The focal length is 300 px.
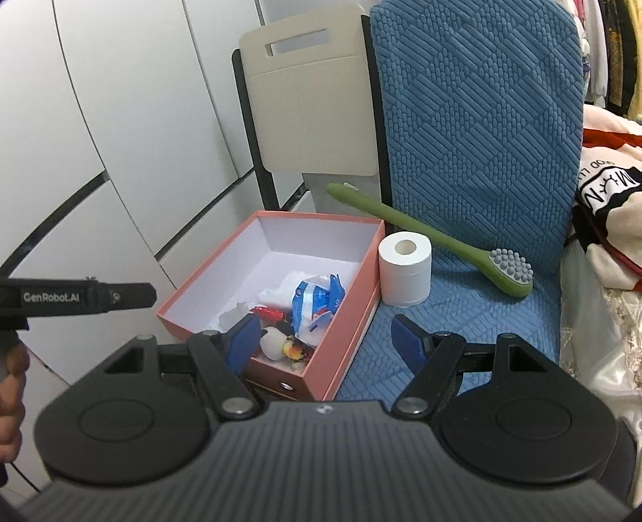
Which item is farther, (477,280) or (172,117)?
(172,117)

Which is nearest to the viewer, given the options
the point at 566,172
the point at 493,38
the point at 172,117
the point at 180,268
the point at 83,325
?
the point at 493,38

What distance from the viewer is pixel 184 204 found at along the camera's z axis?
665mm

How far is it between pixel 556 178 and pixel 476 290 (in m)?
0.260

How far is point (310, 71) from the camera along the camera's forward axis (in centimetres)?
49.8

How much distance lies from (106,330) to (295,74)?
26.44 inches

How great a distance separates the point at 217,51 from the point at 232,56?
17.2 centimetres

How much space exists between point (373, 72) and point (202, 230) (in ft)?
1.878

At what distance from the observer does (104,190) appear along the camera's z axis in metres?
0.450

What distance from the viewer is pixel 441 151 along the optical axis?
1.499ft

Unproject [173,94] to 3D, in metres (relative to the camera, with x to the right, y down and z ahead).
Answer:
(-0.367, -0.354, 0.557)

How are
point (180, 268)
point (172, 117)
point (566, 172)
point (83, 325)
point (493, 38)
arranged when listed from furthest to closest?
point (180, 268) → point (172, 117) → point (83, 325) → point (566, 172) → point (493, 38)

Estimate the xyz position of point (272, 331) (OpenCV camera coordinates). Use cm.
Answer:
(-8.7, 14.0, 44.3)

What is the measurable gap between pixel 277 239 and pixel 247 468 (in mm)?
654

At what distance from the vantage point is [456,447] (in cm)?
3.9

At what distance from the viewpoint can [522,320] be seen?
0.418m

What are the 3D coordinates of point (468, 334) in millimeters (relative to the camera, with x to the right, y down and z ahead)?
(233, 151, 422)

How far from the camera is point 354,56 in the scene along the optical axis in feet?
1.462

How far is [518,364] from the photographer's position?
0.226 feet

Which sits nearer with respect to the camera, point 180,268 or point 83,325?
point 83,325

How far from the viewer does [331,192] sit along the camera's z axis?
21.96 inches

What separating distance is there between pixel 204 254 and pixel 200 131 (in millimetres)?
333

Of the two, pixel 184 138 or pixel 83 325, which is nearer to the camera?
pixel 83 325
